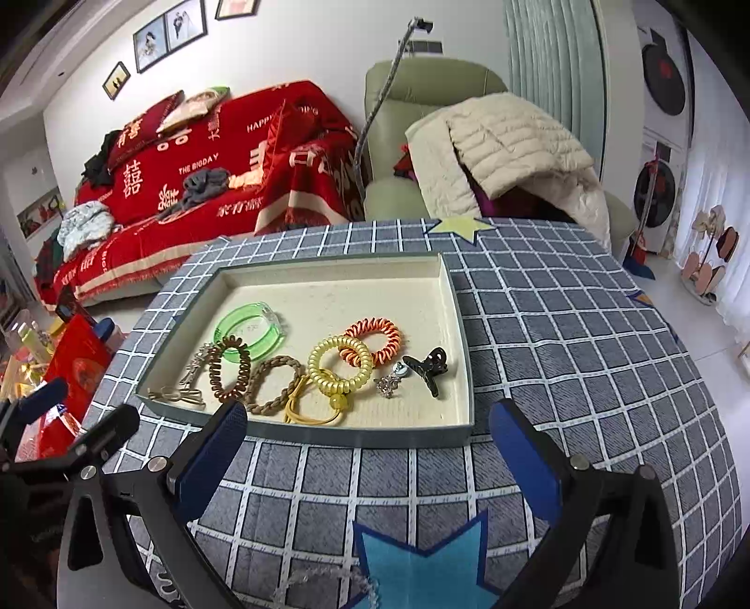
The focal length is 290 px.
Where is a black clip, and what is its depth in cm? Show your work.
Pixel: (436, 362)
Edges: (421, 376), (446, 354)
Apparent size = sqrt((446 - 421)^2 + (376 - 354)^2) = 33 px
Real size: about 2.5 cm
Distance = focal length * real size / apparent size = 290 * 2.5 / 33 = 22.0 cm
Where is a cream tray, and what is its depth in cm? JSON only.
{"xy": [316, 297], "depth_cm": 32.7}
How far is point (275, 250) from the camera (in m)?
0.440
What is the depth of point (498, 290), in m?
0.307
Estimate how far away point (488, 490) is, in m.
0.156
